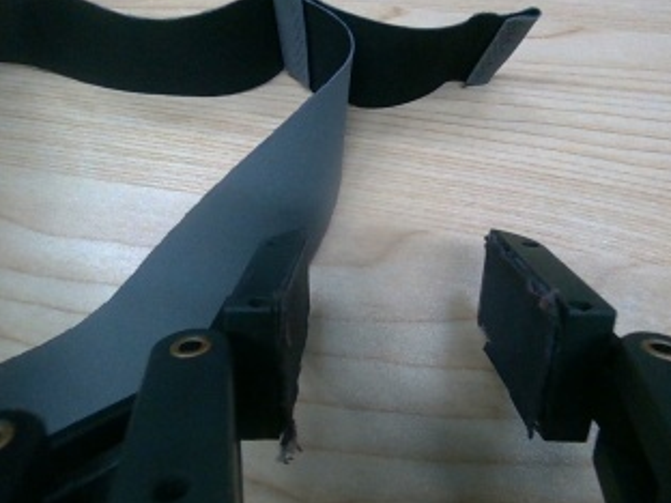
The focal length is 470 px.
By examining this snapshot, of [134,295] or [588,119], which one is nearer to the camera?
[134,295]

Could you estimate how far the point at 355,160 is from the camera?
0.136 metres

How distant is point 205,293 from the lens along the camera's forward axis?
0.103 meters

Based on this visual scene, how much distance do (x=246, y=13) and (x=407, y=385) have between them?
11.1 centimetres

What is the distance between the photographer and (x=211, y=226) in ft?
0.388

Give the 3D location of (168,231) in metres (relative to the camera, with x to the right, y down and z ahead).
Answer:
(-0.044, -0.005, 0.125)

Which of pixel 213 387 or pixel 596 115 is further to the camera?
pixel 596 115

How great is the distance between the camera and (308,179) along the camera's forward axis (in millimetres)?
119

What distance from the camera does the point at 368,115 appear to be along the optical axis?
0.145m

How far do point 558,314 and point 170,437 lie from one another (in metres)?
0.053

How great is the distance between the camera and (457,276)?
11.6cm

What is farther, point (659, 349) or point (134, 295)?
point (134, 295)

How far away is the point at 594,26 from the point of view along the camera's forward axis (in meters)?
0.164

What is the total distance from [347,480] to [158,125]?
4.48 inches

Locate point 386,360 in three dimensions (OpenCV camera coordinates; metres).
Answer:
(0.012, 0.025, 0.106)

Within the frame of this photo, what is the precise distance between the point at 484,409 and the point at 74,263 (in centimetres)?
10.6

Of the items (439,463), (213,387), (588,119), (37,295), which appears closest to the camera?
(213,387)

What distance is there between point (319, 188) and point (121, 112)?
0.073m

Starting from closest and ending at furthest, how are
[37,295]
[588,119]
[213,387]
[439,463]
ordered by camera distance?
1. [213,387]
2. [439,463]
3. [37,295]
4. [588,119]

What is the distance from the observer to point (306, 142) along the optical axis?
0.118m

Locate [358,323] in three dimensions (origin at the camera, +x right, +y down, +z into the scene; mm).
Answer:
(5, 17, 111)

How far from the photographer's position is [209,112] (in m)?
0.147

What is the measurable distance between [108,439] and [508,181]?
114 mm
